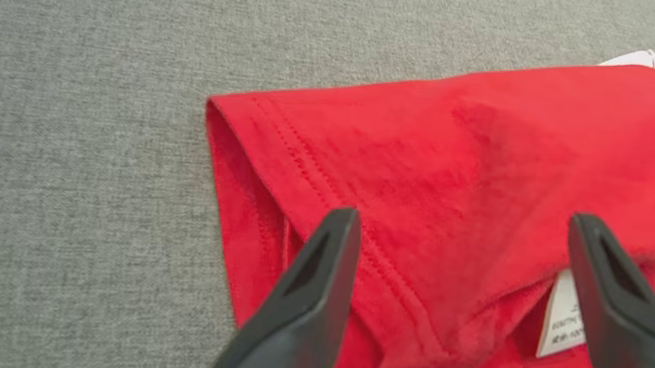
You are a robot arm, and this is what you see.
Q: By what amount is point <360, 39> deeper than point <97, 109>? I need it in meters.
A: approximately 0.046 metres
Q: What's the depth to the hem @ <265, 154>? I need it in meters.
A: approximately 0.172 metres
Q: Between point <206, 173> and point <484, 55>, what's closest to the camera?
A: point <206, 173>
